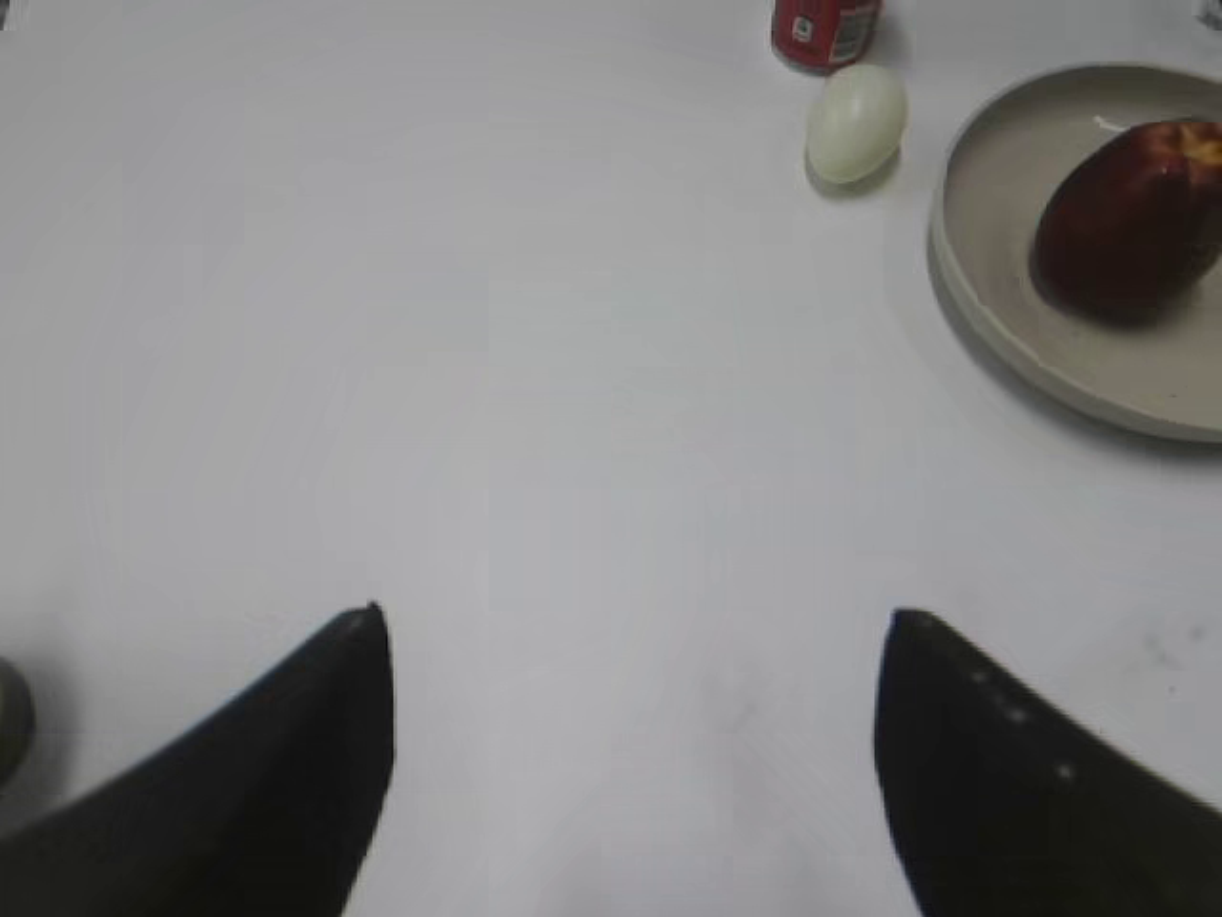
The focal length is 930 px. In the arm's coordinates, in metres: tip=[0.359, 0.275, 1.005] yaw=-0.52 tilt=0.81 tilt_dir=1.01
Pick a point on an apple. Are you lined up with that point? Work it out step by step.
Apple: at (1127, 222)
Going straight down, the gripper lands at: (587, 818)
Error right in the image ≈ 0.211 m
Error up in the image ≈ 0.225 m
Image right, in the arm's axes = (cos(yaw), sin(yaw)) = (cos(-0.52), sin(-0.52)) = (0.868, -0.497)
Image up, in the arm's axes = (-sin(yaw), cos(yaw)) = (0.497, 0.868)
Move = error right × image right + error up × image up = 0.211 × (0.868, -0.497) + 0.225 × (0.497, 0.868) = (0.295, 0.090) m
Goal = tip + move = (0.359, 0.275) + (0.295, 0.090) = (0.654, 0.365) m
Length of the move = √(0.295² + 0.090²) = 0.308 m
Lined up (within 0.02 m)? 0.308 ≥ 0.02, so no
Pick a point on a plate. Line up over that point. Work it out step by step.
Plate: at (995, 285)
Going straight down, the gripper lands at: (587, 818)
Error right in the image ≈ 0.180 m
Error up in the image ≈ 0.229 m
Image right, in the arm's axes = (cos(yaw), sin(yaw)) = (cos(-0.52), sin(-0.52)) = (0.868, -0.497)
Image up, in the arm's axes = (-sin(yaw), cos(yaw)) = (0.497, 0.868)
Move = error right × image right + error up × image up = 0.180 × (0.868, -0.497) + 0.229 × (0.497, 0.868) = (0.270, 0.109) m
Goal = tip + move = (0.359, 0.275) + (0.270, 0.109) = (0.629, 0.384) m
Length of the move = √(0.270² + 0.109²) = 0.291 m
Lined up already (within 0.02 m)? 0.291 ≥ 0.02, so no
